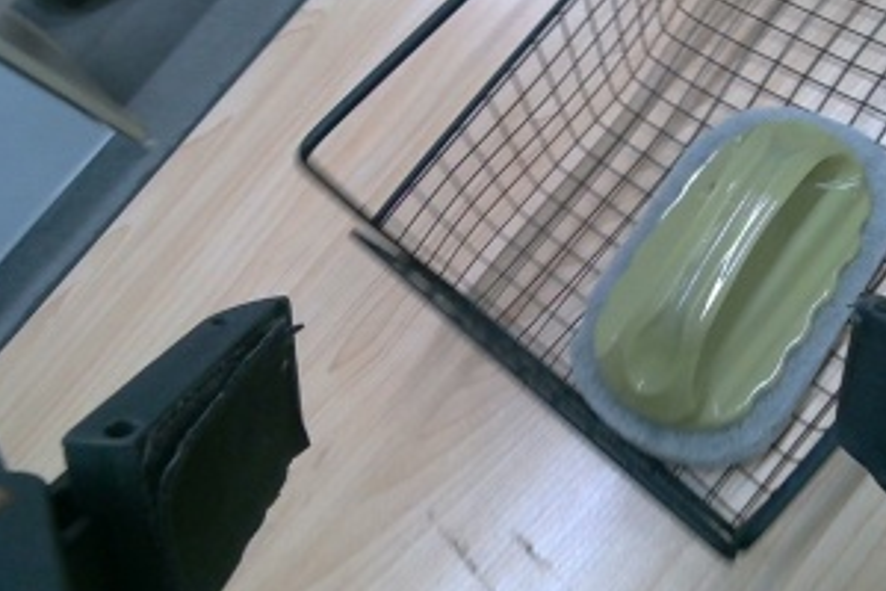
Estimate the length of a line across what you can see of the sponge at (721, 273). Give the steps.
Actual size ≈ 7.5 cm
Opposite edges: (640, 225), (835, 342)
Size in pixels = sqrt((835 - 640)^2 + (342 - 225)^2) = 227 px
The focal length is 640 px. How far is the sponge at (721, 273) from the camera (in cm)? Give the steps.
Depth = focal length * actual size / size in pixels = 640 * 7.5 / 227 = 21.1 cm
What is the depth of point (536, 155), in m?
0.288
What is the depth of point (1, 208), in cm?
117.8
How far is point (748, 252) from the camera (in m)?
0.198
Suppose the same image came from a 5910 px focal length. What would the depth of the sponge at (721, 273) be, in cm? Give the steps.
Depth = focal length * actual size / size in pixels = 5910 * 7.5 / 227 = 195.3 cm
